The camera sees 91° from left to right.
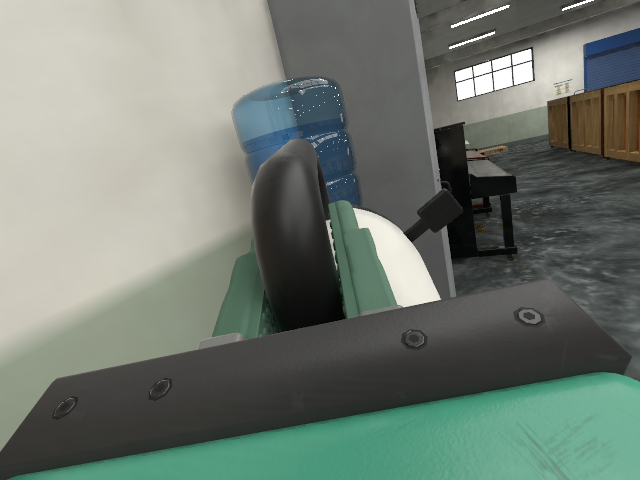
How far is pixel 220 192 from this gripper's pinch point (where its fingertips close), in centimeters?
65.0

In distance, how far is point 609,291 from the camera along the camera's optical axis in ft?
6.425

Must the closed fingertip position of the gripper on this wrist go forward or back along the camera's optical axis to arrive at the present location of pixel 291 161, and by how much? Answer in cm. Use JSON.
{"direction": "back", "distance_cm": 4.7}

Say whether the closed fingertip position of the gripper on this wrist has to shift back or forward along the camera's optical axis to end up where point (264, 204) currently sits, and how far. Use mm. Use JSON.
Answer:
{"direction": "back", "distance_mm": 58}

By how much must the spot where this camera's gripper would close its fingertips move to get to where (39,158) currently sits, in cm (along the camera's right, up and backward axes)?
(-37.6, 10.5, -27.5)

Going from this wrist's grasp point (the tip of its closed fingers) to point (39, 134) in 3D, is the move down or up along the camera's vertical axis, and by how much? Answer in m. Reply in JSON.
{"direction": "up", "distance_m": 0.139}

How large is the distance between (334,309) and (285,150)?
6.5 centimetres

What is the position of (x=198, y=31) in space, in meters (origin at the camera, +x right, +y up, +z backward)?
(-0.289, 0.496, -0.745)

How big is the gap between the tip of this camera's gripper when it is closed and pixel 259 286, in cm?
5.4

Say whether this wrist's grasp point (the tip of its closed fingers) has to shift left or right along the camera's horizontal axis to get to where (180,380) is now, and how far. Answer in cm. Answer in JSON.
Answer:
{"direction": "left", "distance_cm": 2.2}

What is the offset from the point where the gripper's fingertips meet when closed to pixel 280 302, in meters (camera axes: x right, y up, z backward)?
(-0.005, -0.025, 0.060)

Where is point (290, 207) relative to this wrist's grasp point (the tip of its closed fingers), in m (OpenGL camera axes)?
(-0.002, 0.003, 0.061)

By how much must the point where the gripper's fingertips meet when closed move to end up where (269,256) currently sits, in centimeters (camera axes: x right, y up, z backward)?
(-0.8, -1.1, 6.2)

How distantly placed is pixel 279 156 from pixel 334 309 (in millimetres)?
56

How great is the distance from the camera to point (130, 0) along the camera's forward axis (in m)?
0.586

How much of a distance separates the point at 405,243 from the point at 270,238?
162 mm

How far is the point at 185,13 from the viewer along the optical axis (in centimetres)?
71.3

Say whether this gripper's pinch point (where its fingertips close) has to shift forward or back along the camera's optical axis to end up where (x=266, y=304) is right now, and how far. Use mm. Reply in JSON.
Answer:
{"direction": "back", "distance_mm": 51}

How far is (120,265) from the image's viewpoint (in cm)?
51.1

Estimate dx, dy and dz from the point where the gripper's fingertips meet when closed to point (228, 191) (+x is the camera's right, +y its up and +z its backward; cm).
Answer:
(-22.1, 11.4, -62.5)
